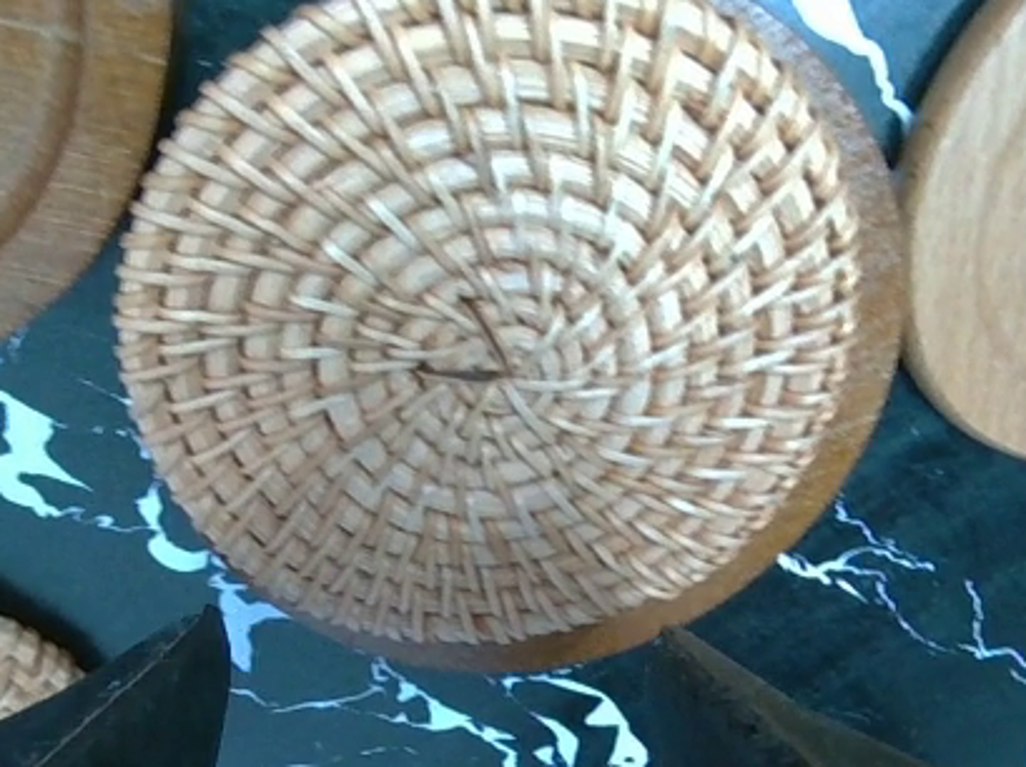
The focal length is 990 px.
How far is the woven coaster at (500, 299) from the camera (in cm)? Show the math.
True size ≈ 10.7 cm
Edges: (119, 307), (899, 307)
Size in the image = 899 - 119 = 780 px
Distance from the camera = focal length * true size / size in the image = 990 * 10.7 / 780 = 13.6 cm
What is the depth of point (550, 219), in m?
0.121
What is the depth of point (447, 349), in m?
0.128
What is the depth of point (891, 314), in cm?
14.1
